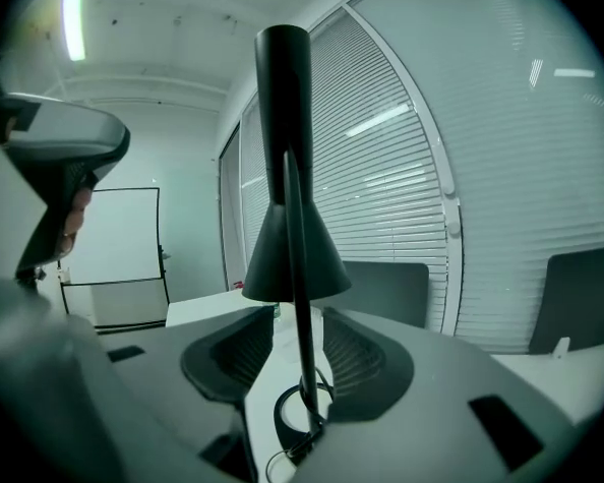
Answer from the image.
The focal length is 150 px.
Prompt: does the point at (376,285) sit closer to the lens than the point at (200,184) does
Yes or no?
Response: Yes.

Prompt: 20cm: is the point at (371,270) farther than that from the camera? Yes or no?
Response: Yes.

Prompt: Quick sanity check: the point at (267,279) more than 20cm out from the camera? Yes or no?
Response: No.

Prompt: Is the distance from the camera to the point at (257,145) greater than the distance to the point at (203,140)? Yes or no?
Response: No.

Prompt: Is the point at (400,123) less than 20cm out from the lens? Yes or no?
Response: No.

